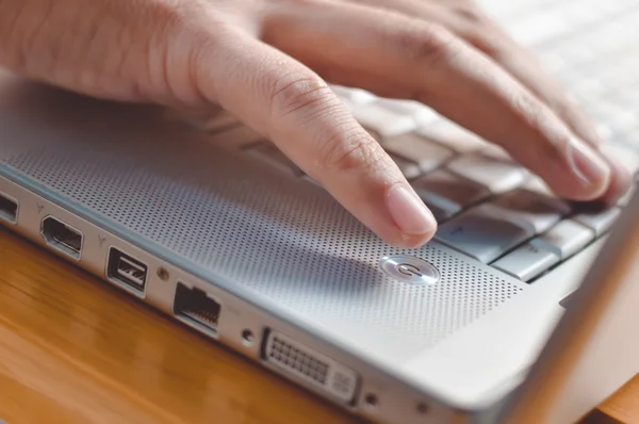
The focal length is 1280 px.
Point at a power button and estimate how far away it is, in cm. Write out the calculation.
Pixel: (409, 270)
Endpoints: (379, 261), (439, 277)
Apparent size = √((439 − 379)² + (277 − 261)²) = 62 px
True size ≈ 1.4 cm
Depth = focal length × true size / apparent size = 1280 × 1.4 / 62 = 28.9 cm
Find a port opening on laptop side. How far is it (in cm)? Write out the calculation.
Pixel: (310, 367)
Endpoints: (262, 341), (373, 405)
Apparent size = √((373 − 262)² + (405 − 341)²) = 128 px
True size ≈ 2.7 cm
Depth = focal length × true size / apparent size = 1280 × 2.7 / 128 = 27.0 cm
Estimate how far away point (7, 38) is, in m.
0.351
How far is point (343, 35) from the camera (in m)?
0.374
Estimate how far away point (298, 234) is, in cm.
29.9
